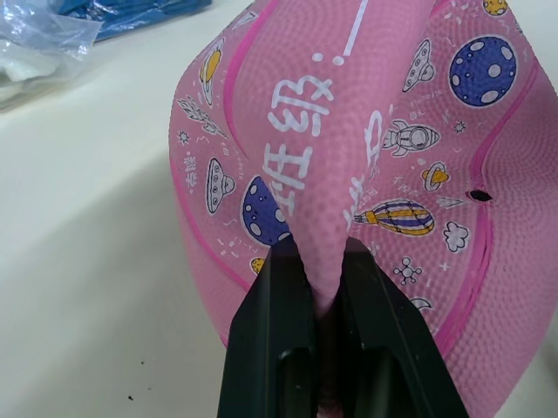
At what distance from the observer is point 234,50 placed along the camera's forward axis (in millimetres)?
93

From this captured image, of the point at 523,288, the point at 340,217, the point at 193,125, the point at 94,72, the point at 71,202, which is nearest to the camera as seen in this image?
the point at 340,217

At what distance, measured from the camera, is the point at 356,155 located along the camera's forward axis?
0.220ft

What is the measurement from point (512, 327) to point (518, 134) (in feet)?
0.275

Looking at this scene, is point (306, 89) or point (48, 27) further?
point (48, 27)

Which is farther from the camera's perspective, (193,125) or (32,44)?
(32,44)

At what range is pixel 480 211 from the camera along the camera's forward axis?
108 millimetres

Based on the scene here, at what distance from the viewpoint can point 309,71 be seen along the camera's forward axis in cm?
7.5

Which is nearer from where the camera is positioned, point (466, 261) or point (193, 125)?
point (466, 261)

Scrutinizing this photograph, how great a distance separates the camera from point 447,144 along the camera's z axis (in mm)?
141

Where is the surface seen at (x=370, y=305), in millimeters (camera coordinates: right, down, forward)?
(16, 17, 62)

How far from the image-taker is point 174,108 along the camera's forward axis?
5.29 inches

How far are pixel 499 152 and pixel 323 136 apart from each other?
0.101m

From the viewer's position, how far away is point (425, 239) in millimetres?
101

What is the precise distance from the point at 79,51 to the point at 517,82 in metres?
0.317

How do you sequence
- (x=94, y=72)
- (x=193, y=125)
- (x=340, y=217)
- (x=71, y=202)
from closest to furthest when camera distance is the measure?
(x=340, y=217)
(x=193, y=125)
(x=71, y=202)
(x=94, y=72)

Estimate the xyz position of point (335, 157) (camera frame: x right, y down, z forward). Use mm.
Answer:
(10, -10, 65)

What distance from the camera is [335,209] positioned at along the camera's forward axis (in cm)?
6.4

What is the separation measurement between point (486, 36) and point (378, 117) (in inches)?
4.01

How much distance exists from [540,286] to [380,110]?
71mm

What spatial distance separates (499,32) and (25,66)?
322mm

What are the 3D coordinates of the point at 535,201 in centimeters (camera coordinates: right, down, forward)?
(8.2, -0.3, 10.9)

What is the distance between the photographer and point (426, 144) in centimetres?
14.3
